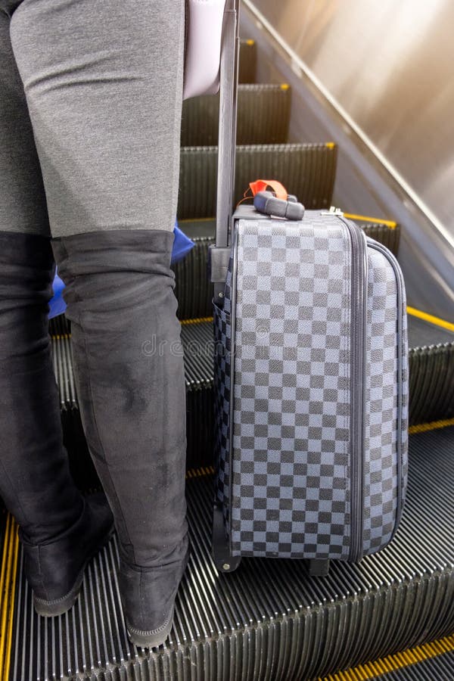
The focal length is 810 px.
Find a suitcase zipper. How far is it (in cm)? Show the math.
Position in the image: (359, 383)
Endpoints: (352, 561), (356, 228)
Size in pixels = √((356 - 352)² + (561 - 228)²) = 333 px
True size ≈ 48.3 cm
Distance from the camera = focal length × true size / size in pixels = 810 × 48.3 / 333 = 117.5 cm
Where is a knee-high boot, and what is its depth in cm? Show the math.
Position in the image: (132, 405)
Endpoints: (113, 233), (159, 642)
Size in pixels = √((159 - 113)² + (642 - 233)²) = 412 px
True size ≈ 52.9 cm
Distance from the camera = focal length × true size / size in pixels = 810 × 52.9 / 412 = 104.0 cm
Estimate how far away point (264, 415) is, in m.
1.20
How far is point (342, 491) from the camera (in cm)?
120.2
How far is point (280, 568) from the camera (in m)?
1.29
